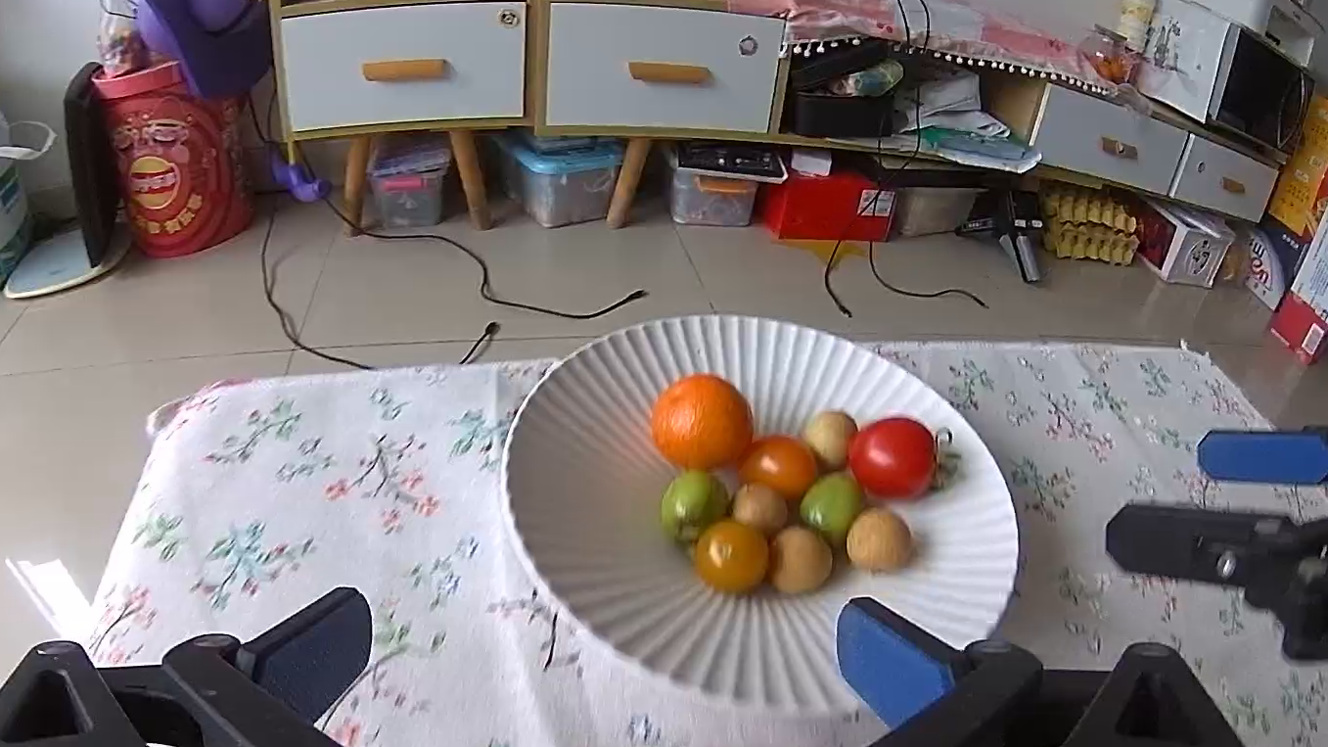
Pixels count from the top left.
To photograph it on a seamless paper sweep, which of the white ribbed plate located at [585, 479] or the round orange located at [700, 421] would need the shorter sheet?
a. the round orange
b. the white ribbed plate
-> a
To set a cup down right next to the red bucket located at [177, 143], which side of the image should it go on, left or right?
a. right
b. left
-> b
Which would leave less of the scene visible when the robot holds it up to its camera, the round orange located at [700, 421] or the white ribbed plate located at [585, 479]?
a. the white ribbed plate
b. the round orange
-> a
